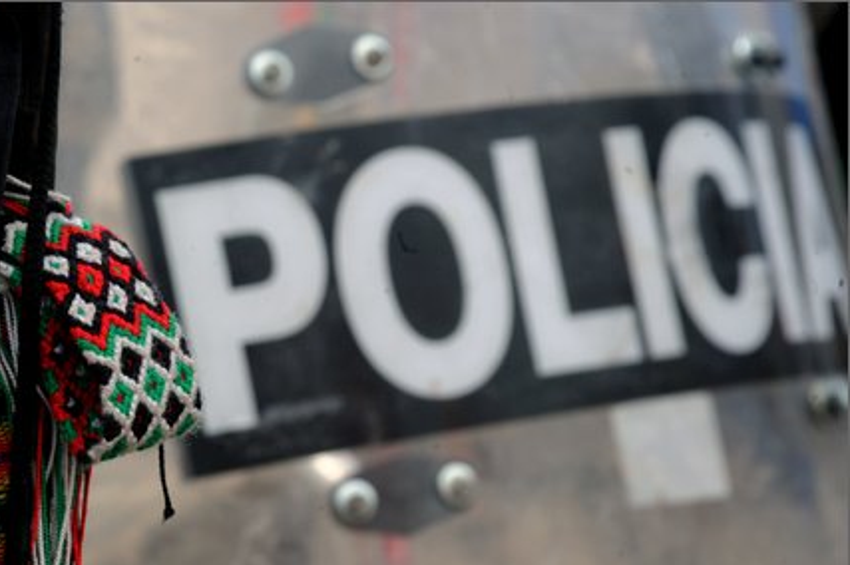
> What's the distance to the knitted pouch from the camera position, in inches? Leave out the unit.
29.9
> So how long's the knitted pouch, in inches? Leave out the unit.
3.9
